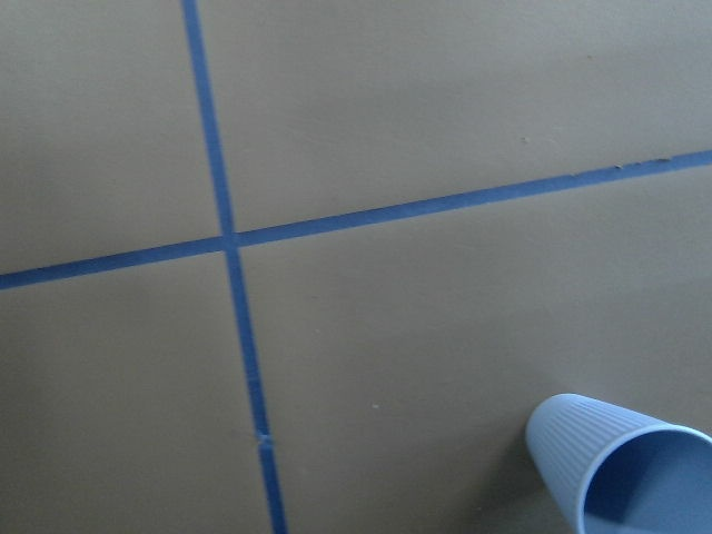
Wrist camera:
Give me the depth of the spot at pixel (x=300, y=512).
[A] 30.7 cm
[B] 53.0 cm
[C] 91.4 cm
A
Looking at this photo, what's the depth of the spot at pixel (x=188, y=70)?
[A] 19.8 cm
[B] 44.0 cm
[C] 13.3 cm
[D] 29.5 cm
D
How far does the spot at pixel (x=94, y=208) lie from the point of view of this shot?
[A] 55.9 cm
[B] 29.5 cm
B
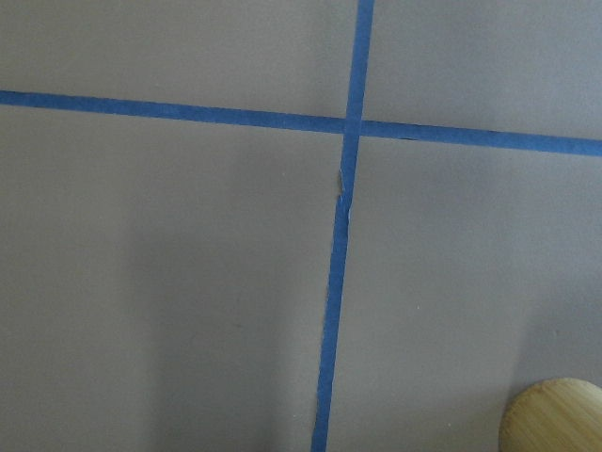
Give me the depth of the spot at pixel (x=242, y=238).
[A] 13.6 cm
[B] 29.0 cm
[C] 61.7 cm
B
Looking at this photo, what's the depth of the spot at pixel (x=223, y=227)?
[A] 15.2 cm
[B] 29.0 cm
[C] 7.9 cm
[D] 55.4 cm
B
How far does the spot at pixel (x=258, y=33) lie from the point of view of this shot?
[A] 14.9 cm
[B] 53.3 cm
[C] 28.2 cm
C
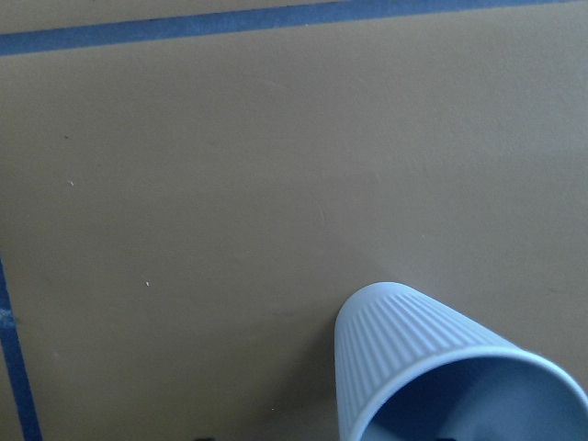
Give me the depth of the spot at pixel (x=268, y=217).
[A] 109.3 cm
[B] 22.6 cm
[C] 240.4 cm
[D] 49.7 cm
B
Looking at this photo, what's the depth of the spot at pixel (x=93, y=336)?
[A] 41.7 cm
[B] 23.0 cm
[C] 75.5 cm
B
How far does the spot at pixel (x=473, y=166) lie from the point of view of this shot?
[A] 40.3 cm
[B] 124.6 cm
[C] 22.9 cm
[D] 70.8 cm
C
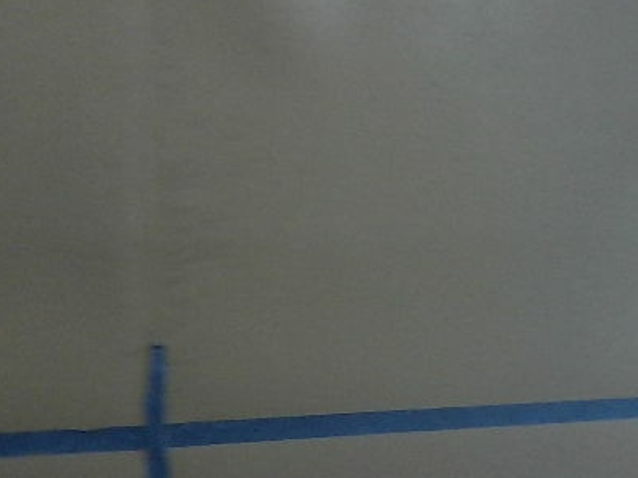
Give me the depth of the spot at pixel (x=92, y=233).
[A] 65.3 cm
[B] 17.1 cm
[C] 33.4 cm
C
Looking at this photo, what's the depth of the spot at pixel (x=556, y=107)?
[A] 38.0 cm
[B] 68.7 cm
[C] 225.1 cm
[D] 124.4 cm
A
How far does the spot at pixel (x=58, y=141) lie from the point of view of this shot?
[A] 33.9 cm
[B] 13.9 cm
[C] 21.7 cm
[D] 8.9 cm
A
